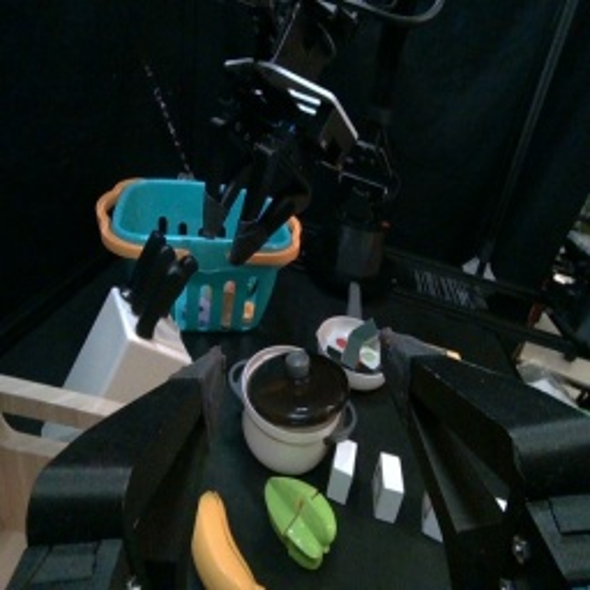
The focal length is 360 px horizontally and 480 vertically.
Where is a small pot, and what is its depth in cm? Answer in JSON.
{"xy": [289, 443], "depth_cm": 32.0}
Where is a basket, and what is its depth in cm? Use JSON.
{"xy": [220, 296], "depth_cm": 43.5}
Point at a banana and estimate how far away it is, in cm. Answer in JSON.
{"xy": [220, 563], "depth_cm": 24.7}
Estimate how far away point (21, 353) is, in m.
0.390
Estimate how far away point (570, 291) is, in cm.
61.3
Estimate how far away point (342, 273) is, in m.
0.594
